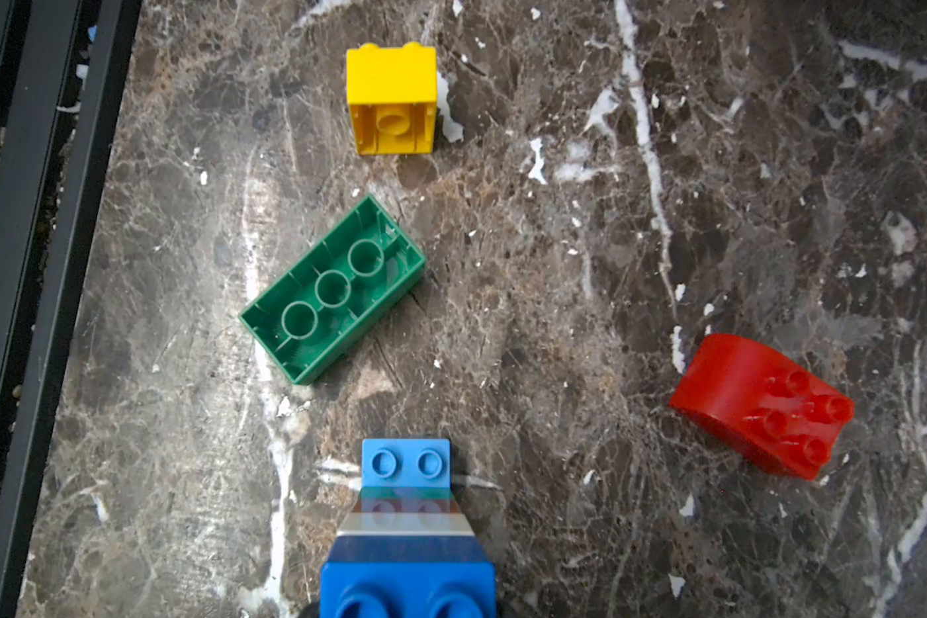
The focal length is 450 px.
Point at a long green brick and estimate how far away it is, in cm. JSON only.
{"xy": [339, 290], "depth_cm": 16.9}
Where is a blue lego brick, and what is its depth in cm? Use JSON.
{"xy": [405, 617], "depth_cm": 7.7}
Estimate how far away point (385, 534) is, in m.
0.096
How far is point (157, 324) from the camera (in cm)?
18.3
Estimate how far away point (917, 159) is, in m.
0.185
